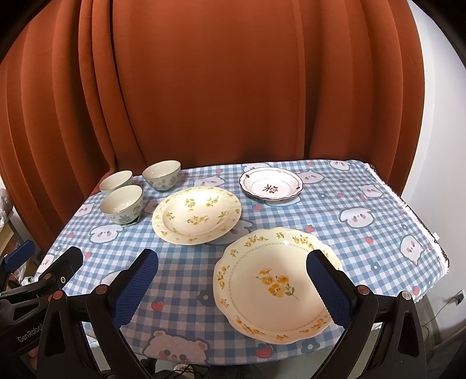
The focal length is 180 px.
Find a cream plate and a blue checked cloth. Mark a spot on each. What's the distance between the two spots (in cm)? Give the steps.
Cream plate: pixel (267, 183), depth ~ 52.6 cm
Blue checked cloth: pixel (342, 191), depth ~ 48.5 cm
Gap across the image ~ 23.9 cm
Depth gap = 52.6 - 48.5 = 4.1 cm
Distance = sqrt(gap across the image**2 + depth gap**2) = sqrt(23.9**2 + 4.1**2) = 24.2 cm
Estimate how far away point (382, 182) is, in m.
0.503
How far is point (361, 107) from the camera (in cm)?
50.2
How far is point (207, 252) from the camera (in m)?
0.342
